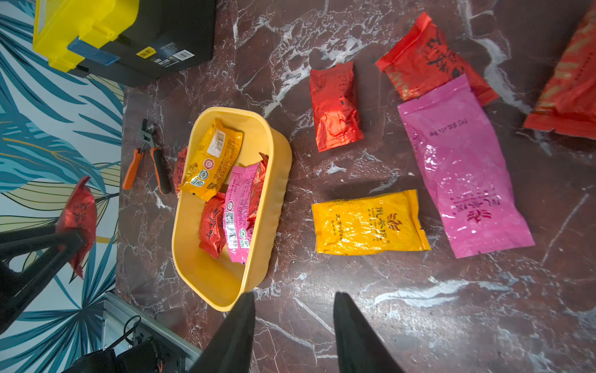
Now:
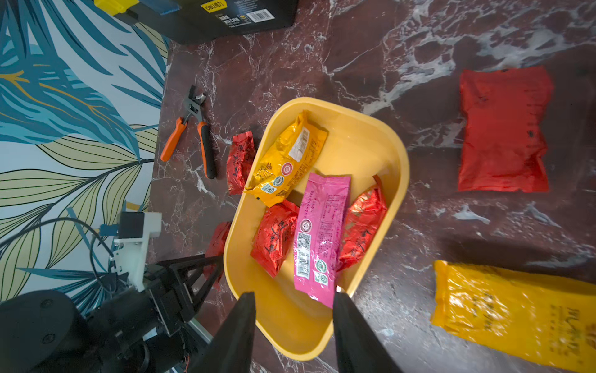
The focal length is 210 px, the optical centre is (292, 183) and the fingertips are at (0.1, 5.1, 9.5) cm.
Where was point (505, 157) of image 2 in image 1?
[335, 121]
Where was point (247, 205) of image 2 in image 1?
[186, 201]
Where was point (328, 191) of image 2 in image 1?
[247, 176]
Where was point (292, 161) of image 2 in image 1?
[212, 157]
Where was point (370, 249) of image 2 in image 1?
[259, 203]
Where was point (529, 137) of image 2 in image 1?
[342, 104]
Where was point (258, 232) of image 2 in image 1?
[201, 224]
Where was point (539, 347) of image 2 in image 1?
[367, 240]
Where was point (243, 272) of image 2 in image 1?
[193, 261]
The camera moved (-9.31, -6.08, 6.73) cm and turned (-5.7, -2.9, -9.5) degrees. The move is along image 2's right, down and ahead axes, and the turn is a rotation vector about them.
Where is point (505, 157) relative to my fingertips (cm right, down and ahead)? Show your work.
Match in image 1: (335, 121)
Lens distortion: small
Corrected for the turn = (335, 121) rotated by (5.7, 2.9, 9.5) degrees = (360, 106)
Shift in x = 360 - 505 = -145 px
Pixels from centre = 360 - 292 = 68 px
Depth = (focal length · move right - pixels from centre · move ahead) / shift = (210 · (-9.31) - 68 · 6.73) / (-145) = (-1955.1 - 457.64) / (-145) = -2412.74 / (-145) = 16.6 cm
Right of the camera ≈ 17.0 cm
Down from the camera ≈ -1.9 cm
Offset = (right, down, depth) - fingertips = (17.0, -1.9, 16.6) - (0.1, 5.1, 9.5) = (16.9, -7.0, 7.1) cm
If I closed now, would that point be between the fingertips? no
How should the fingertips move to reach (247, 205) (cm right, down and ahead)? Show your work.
Match in image 1: (186, 201)
Lens distortion: small
Corrected for the turn = (186, 201) rotated by (5.7, 2.9, 9.5) degrees = (199, 164)
Shift in x = 199 - 247 = -48 px
Pixels from centre = 199 - 292 = -93 px
Depth = (focal length · move right - pixels from centre · move ahead) / shift = (210 · (-9.31) - (-93) · 6.73) / (-48) = (-1955.1 - (-625.89)) / (-48) = -1329.21 / (-48) = 27.7 cm
Right of the camera ≈ -5.9 cm
Down from the camera ≈ 2.7 cm
Offset = (right, down, depth) - fingertips = (-5.9, 2.7, 27.7) - (0.1, 5.1, 9.5) = (-6.0, -2.4, 18.2) cm
If I closed now, would that point be between the fingertips? no
